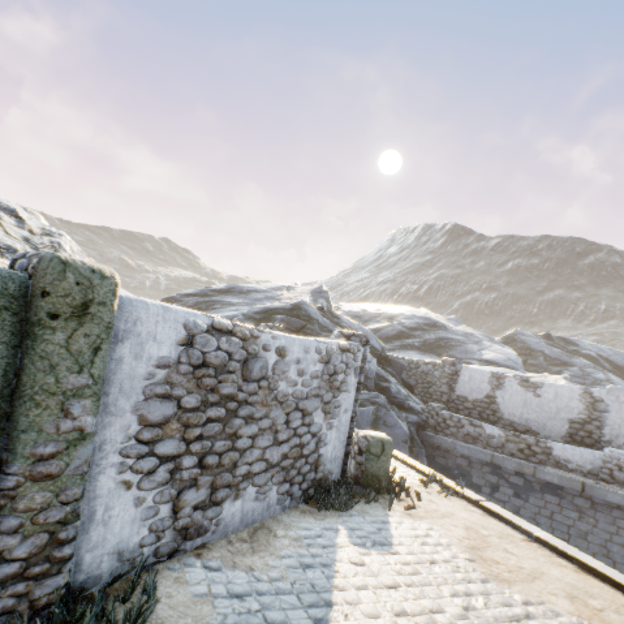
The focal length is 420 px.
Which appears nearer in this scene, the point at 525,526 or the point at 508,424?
the point at 525,526

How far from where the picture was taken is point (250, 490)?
5.92 meters

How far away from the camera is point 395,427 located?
634 inches

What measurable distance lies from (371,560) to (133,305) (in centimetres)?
468

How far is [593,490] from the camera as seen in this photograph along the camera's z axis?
13.1 metres

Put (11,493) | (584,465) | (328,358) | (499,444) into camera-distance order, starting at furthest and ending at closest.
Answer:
1. (499,444)
2. (584,465)
3. (328,358)
4. (11,493)

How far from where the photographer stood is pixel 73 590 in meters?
3.79

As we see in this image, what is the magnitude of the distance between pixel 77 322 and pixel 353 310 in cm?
2908

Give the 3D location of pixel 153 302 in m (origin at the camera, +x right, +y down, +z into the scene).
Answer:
(-1.66, -0.07, 4.33)

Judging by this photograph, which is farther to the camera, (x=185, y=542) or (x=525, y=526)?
(x=525, y=526)

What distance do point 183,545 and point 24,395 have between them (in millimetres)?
2878

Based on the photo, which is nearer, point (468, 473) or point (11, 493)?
point (11, 493)

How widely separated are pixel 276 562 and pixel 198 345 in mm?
2983

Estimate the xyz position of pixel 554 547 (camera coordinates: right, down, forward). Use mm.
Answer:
(4251, 4170, 7117)

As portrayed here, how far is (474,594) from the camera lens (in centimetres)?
524

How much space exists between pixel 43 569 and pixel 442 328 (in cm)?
3021

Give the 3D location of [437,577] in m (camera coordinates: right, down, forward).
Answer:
(1.72, 3.67, 5.50)

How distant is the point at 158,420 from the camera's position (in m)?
4.46

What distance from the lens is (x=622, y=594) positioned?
6004 mm

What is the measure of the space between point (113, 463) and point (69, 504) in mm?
557

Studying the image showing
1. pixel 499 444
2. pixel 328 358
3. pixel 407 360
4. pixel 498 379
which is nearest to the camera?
pixel 328 358

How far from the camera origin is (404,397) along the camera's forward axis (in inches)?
711

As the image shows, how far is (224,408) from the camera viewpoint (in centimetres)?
533
